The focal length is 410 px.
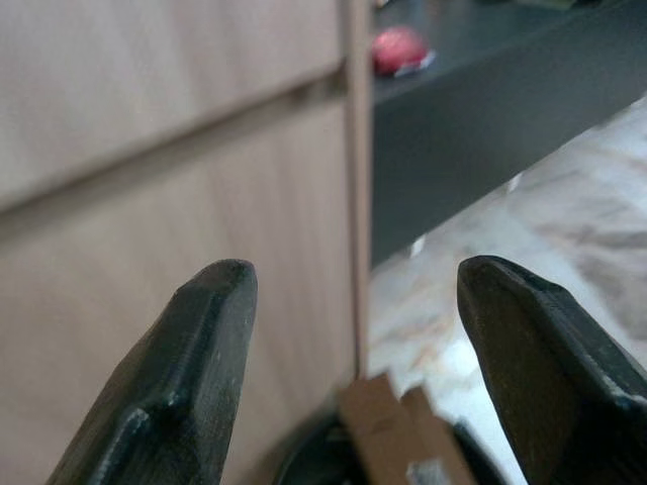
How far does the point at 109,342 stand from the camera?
26.9cm

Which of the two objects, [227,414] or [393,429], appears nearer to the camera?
[227,414]

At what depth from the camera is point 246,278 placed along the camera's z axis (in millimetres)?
89

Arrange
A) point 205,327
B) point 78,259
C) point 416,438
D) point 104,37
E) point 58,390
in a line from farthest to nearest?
point 416,438 > point 58,390 > point 78,259 > point 104,37 > point 205,327

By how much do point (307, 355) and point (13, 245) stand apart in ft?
1.053

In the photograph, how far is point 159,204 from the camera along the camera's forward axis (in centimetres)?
23.4

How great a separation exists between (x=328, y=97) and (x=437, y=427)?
1.417 feet

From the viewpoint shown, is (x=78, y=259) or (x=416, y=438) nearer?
(x=78, y=259)

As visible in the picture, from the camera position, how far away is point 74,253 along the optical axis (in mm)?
218

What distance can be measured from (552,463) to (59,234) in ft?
0.744

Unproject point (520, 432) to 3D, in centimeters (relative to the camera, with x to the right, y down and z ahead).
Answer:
(3.5, 3.6, 7.5)

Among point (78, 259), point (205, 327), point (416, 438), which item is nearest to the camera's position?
point (205, 327)

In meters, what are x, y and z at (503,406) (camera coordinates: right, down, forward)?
(0.035, 0.034, 0.081)

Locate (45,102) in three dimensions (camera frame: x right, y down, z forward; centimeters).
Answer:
(-11.7, -5.6, 16.9)

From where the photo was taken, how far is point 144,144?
20.7cm

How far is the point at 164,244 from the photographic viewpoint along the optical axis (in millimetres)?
252

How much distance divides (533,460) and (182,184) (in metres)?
0.215

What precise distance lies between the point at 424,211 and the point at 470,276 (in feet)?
2.350

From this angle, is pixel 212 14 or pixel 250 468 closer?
pixel 212 14

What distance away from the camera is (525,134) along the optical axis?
2.830ft

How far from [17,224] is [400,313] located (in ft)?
2.860

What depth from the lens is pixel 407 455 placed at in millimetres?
496

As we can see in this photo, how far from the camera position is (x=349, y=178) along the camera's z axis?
0.331 m
